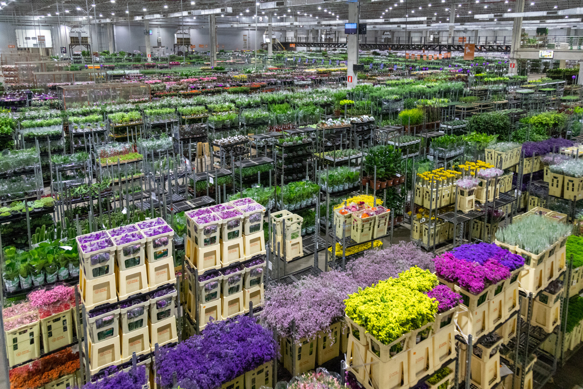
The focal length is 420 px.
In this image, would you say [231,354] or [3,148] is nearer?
[231,354]

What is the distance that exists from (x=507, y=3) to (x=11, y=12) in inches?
1337

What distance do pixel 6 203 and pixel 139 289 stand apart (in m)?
4.58

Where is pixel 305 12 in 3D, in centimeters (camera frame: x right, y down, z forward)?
(118, -1544, 3553)

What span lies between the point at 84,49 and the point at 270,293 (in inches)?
1401

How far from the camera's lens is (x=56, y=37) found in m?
40.4

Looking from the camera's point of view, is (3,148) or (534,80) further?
(534,80)

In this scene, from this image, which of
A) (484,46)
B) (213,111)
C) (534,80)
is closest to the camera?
(213,111)

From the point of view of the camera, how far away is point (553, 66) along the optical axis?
2677 cm

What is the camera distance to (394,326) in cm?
297

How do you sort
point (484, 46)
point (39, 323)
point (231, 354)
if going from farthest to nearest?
1. point (484, 46)
2. point (39, 323)
3. point (231, 354)

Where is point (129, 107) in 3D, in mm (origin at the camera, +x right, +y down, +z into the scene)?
(-4740, -2546, 12219)

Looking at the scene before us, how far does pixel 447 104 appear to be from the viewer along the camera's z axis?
508 inches

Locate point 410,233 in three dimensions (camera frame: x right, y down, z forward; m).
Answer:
(2.24, 0.73, 7.86)

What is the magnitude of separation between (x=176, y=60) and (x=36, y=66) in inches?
385

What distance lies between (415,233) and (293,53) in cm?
3257

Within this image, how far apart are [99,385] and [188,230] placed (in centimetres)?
206

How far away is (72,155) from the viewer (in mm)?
9164

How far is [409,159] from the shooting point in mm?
8672

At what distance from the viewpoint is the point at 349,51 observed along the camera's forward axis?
1655 cm

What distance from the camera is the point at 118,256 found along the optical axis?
406 cm

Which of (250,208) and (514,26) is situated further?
(514,26)

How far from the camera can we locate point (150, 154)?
946 cm
